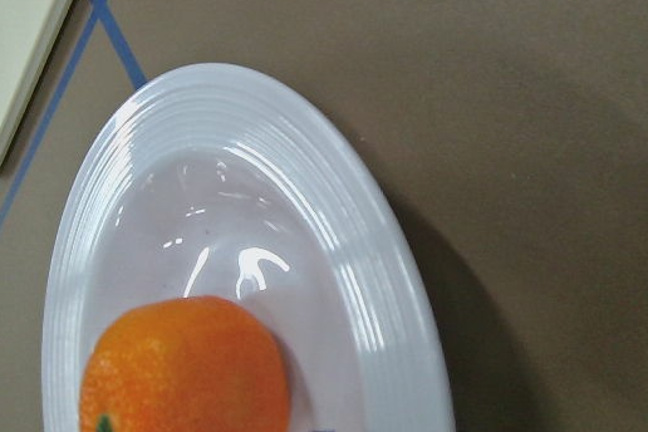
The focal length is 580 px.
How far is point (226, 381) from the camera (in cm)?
17.0
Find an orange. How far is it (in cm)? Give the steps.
Pixel: (183, 379)
Edge pixels: (84, 374), (288, 374)
Span in the image = 288 - 84 = 204 px
Actual span ≈ 6.2 cm
Distance from the camera = focal length × actual span / span in the image = 580 × 6.2 / 204 = 17.6 cm
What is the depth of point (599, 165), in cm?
14.5
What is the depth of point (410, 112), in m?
0.184
